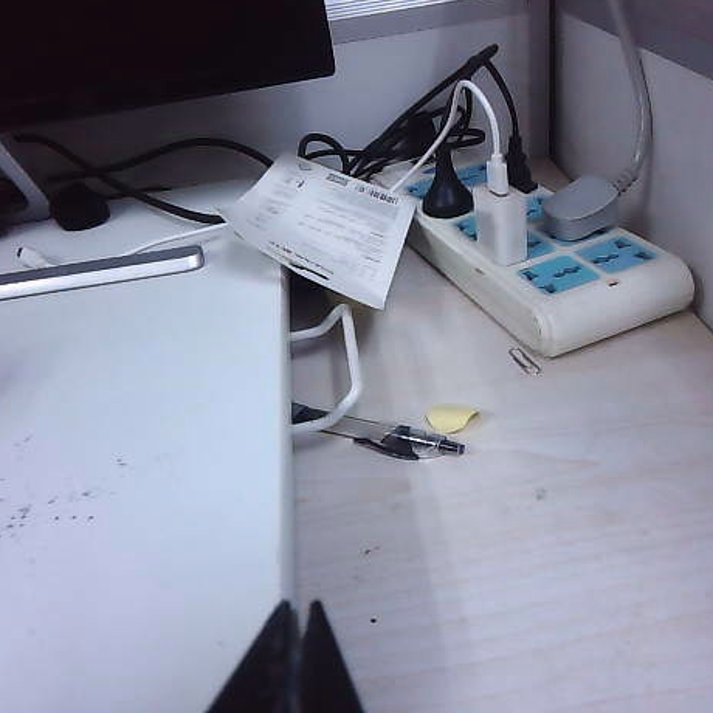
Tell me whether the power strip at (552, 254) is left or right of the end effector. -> right
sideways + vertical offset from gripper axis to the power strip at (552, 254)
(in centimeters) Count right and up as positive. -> (11.4, -9.8)
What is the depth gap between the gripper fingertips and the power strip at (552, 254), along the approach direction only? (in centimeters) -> 33.1
